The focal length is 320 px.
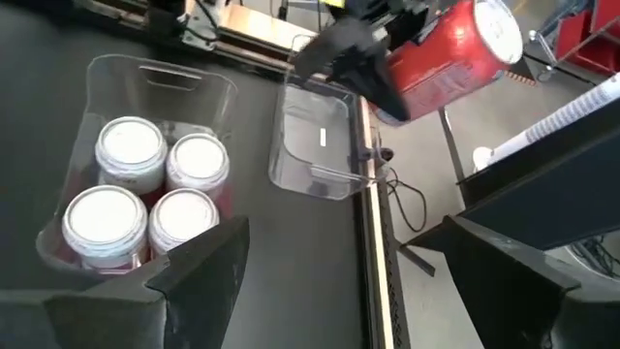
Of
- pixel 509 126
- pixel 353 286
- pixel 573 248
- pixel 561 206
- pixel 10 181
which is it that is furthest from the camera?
pixel 509 126

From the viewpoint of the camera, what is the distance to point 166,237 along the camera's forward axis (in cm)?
28.5

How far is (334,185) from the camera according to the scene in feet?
1.589

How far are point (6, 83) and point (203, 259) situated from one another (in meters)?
0.523

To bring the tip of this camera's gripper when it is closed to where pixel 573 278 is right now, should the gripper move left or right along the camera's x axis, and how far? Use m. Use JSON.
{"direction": "right", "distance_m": 0.043}

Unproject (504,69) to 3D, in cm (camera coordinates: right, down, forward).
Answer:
(13.1, -7.3, 21.4)

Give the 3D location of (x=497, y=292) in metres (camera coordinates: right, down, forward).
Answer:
(0.047, 0.030, 0.080)

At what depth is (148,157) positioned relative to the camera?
0.310 meters

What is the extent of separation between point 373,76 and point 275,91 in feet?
1.224

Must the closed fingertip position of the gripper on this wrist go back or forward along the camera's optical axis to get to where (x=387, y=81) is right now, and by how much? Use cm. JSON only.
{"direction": "forward", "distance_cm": 14.2}

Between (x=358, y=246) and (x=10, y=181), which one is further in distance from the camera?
(x=358, y=246)

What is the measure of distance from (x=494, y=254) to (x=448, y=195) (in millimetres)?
1939

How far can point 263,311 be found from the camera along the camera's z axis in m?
0.405

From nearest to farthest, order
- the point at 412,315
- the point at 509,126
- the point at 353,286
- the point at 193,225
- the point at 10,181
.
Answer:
the point at 193,225 < the point at 10,181 < the point at 353,286 < the point at 412,315 < the point at 509,126

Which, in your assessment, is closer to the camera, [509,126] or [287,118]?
[287,118]

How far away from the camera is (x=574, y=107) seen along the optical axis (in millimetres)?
1653

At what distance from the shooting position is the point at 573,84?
347.8 centimetres

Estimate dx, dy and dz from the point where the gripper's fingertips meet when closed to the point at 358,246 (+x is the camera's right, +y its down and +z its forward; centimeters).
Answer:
(6.3, 9.7, 40.1)

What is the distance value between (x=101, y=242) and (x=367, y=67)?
10.36 inches

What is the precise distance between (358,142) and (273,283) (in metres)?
0.299

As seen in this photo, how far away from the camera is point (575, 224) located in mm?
1256

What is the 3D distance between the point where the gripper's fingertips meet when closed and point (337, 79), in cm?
18.0

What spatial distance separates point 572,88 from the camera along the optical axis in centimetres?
341.4

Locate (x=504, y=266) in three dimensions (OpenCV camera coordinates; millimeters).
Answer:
(48, 23, 78)

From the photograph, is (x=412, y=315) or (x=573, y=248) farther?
(x=573, y=248)

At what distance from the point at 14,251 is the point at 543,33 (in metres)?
4.332

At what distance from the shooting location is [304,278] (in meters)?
0.448
